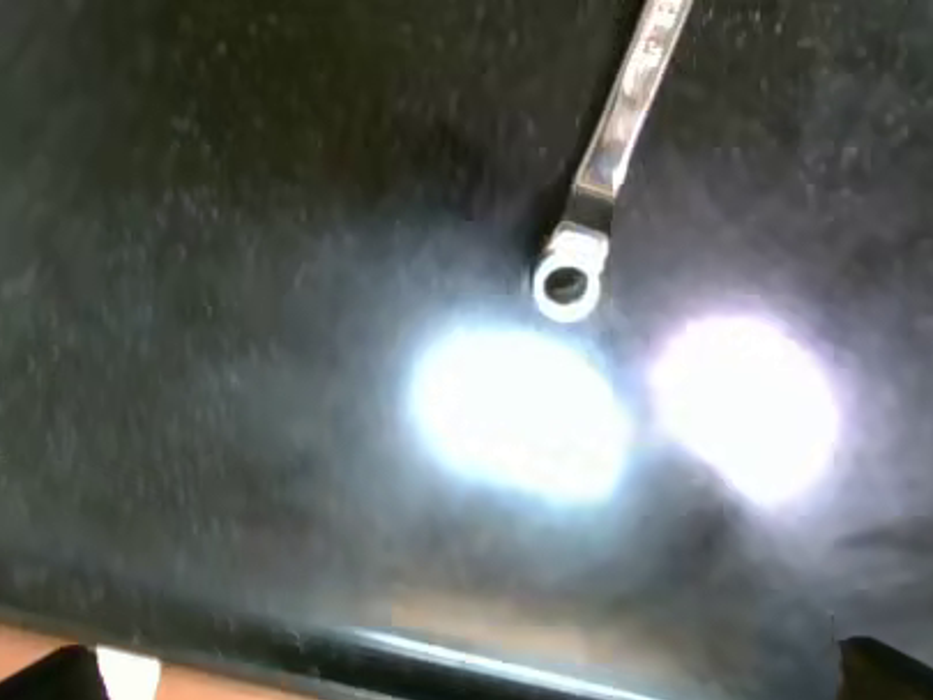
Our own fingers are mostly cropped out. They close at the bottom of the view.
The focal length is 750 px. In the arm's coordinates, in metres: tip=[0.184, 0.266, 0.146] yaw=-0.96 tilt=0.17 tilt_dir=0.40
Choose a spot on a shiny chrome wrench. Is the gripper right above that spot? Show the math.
Shiny chrome wrench: at (574, 252)
Going straight down, the gripper lands at: (464, 390)
Gap right in the picture ≈ 0.031 m
Gap up in the picture ≈ 0.044 m
Picture right, in the arm's axes = (cos(yaw), sin(yaw)) = (cos(-0.96), sin(-0.96)) = (0.574, -0.819)
Picture up, in the arm's axes = (-sin(yaw), cos(yaw)) = (0.819, 0.574)
Move = gap right × picture right + gap up × picture up = 0.031 × (0.574, -0.819) + 0.044 × (0.819, 0.574) = (0.054, 0.000) m
New position = tip + move = (0.184, 0.266) + (0.054, 0.000) = (0.238, 0.266) m
Length of the move = √(0.054² + 0.000²) = 0.054 m
Lined up (within 0.02 m)? 0.054 ≥ 0.02, so no
